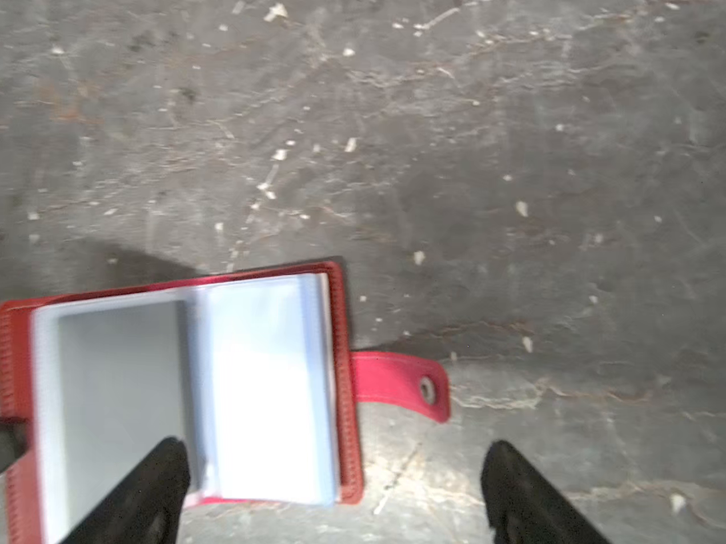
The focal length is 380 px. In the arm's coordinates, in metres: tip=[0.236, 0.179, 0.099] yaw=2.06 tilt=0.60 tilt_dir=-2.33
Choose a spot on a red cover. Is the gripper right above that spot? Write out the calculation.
Red cover: at (377, 377)
Going straight down, the gripper lands at: (373, 369)
Offset right in the image ≈ 0.002 m
Offset up in the image ≈ -0.003 m
Image right, in the arm's axes = (cos(yaw), sin(yaw)) = (cos(2.06), sin(2.06)) = (-0.470, 0.883)
Image up, in the arm's axes = (-sin(yaw), cos(yaw)) = (-0.883, -0.470)
Move = offset right × image right + offset up × image up = 0.002 × (-0.470, 0.883) + (-0.003) × (-0.883, -0.470) = (0.002, 0.003) m
New position = tip + move = (0.236, 0.179) + (0.002, 0.003) = (0.238, 0.182) m
Distance to move = √(0.002² + 0.003²) = 0.004 m
Lined up (within 0.02 m)? 0.004 < 0.02, so yes
